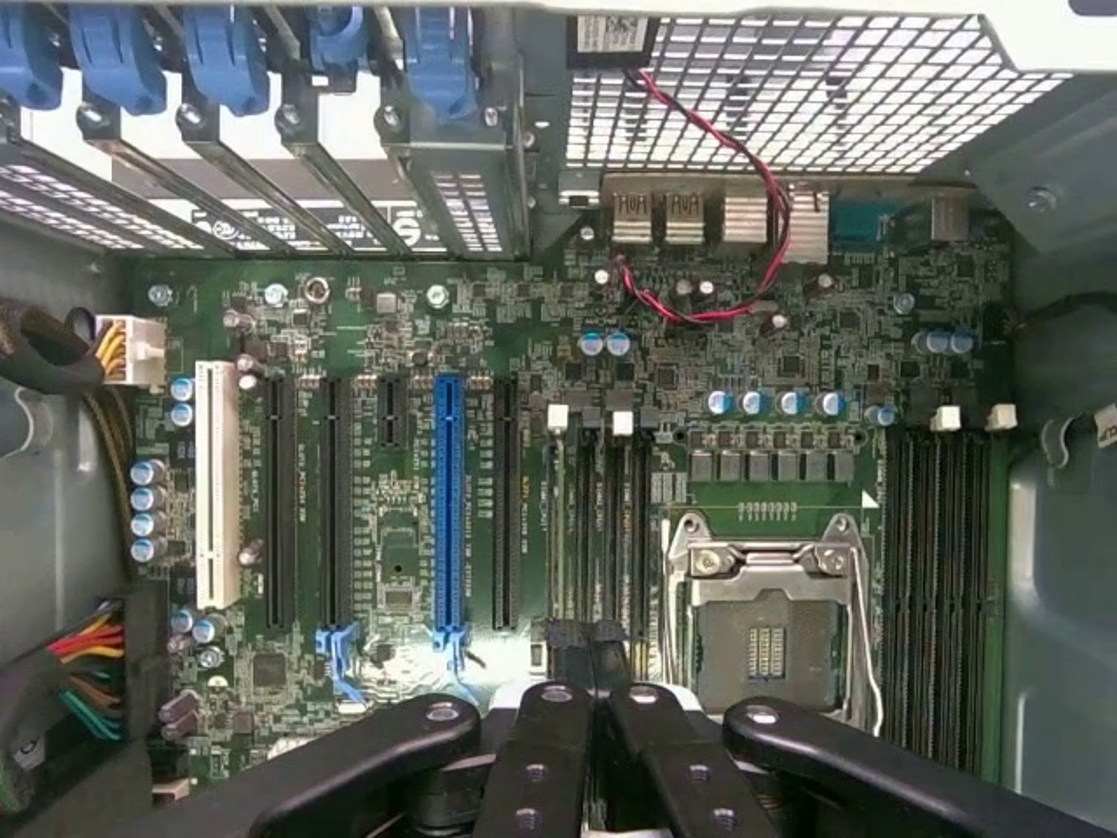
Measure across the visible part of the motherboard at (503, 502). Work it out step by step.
Physical size ≈ 27.4 cm
Endpoints: (144, 523), (895, 480)
Size in pixels = √((895 − 144)² + (523 − 480)²) = 752 px
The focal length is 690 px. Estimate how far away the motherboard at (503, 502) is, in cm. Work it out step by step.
Depth = focal length × physical size ÷ size in pixels = 690 × 27.4 ÷ 752 = 25.1 cm
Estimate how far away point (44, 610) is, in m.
0.216
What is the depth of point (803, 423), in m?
0.255
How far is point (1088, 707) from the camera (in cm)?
22.3
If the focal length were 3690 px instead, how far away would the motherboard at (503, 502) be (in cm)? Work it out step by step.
Depth = focal length × physical size ÷ size in pixels = 3690 × 27.4 ÷ 752 = 134.4 cm
